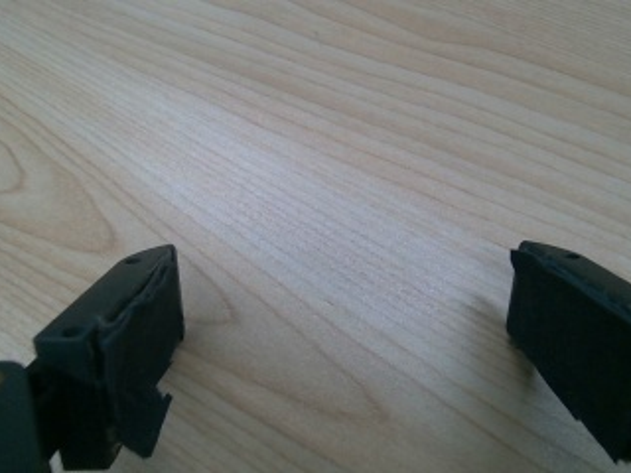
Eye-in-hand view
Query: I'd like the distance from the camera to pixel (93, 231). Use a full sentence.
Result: The distance between the lens and pixel (93, 231) is 115 mm.
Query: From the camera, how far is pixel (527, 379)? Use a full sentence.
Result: Pixel (527, 379) lies at roughly 97 mm from the camera.
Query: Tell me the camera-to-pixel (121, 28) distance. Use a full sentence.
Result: Pixel (121, 28) appears at a camera distance of 157 mm.
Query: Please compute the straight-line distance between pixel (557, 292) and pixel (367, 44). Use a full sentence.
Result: The segment joining pixel (557, 292) and pixel (367, 44) has a length of 114 mm.
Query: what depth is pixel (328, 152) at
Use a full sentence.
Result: From the lens, pixel (328, 152) is about 129 mm away.
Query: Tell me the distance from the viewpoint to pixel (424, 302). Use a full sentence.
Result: The distance from the camera to pixel (424, 302) is 106 mm.
